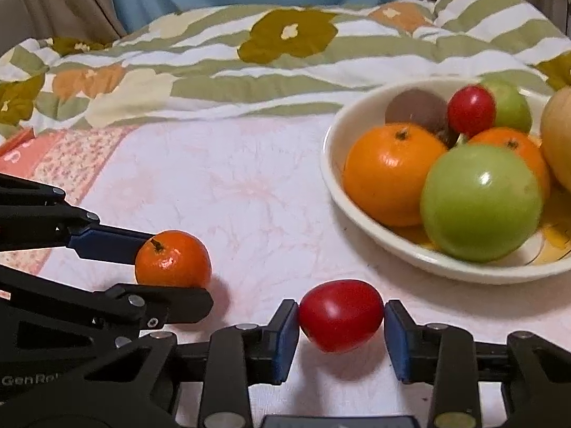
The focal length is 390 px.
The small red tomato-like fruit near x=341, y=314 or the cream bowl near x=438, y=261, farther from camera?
The cream bowl.
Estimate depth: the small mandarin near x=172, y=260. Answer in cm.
16.7 centimetres.
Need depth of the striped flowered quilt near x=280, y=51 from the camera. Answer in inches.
32.8 inches.
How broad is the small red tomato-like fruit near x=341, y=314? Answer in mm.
31 millimetres.
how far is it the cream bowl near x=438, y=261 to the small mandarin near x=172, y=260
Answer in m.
0.119 metres.
